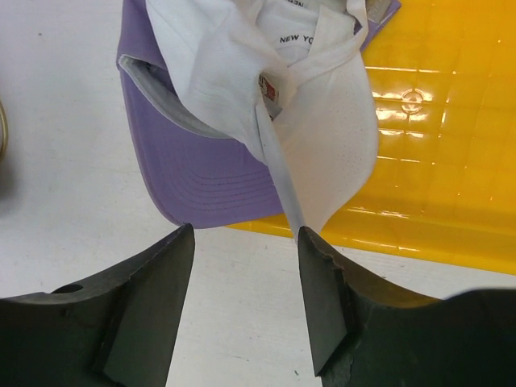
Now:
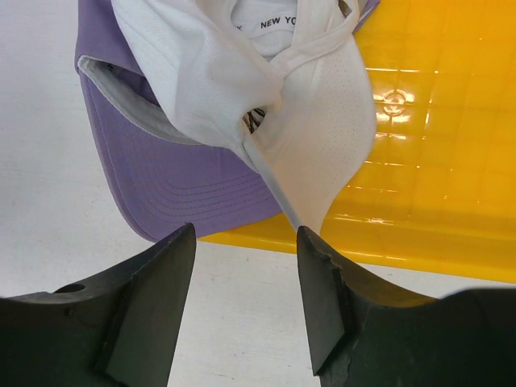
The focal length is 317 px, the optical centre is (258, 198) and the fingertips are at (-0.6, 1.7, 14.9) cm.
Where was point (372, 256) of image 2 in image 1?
[385, 246]
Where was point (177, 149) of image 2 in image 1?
[203, 142]
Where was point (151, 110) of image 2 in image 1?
[180, 105]
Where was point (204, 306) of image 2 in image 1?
[223, 291]
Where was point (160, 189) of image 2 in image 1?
[187, 177]
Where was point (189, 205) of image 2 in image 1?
[212, 194]
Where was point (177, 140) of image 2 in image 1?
[203, 133]
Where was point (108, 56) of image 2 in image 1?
[144, 55]
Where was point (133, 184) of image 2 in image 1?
[162, 171]
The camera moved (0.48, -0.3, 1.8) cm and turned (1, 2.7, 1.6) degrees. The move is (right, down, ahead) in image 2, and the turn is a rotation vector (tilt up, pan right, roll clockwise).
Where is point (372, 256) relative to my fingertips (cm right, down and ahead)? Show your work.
In image 1: (385, 246)
Lens distortion: small
With the camera's turn undone = (385, 246) rotated by (-1, -2.7, -1.6) degrees = (370, 247)
Parallax in y = 247 - 256 = -9 px, too small to triangulate
Depth by eye ≈ 24.5 cm
Right of the camera = (x - centre x) · depth / focal length = (372 - 258) · 24.5 / 317 = 8.8 cm
Down from the camera = (y - centre y) · depth / focal length = (256 - 198) · 24.5 / 317 = 4.5 cm
From the fingertips = (right, down, depth) - fingertips = (8.8, 4.5, 24.5) - (-0.6, 1.7, 14.9) = (9.4, 2.8, 9.6) cm
Between the fingers? no
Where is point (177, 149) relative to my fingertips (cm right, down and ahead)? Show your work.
In image 1: (203, 142)
Lens distortion: small
With the camera's turn undone = (203, 142) rotated by (-1, -2.7, -1.6) degrees = (186, 149)
Parallax in x = 186 - 177 = 9 px, too small to triangulate
Depth by eye ≈ 22.9 cm
Right of the camera = (x - centre x) · depth / focal length = (177 - 258) · 22.9 / 317 = -5.9 cm
Down from the camera = (y - centre y) · depth / focal length = (149 - 198) · 22.9 / 317 = -3.5 cm
From the fingertips = (right, down, depth) - fingertips = (-5.9, -3.5, 22.9) - (-0.6, 1.7, 14.9) = (-5.3, -5.2, 8.0) cm
Between the fingers? no
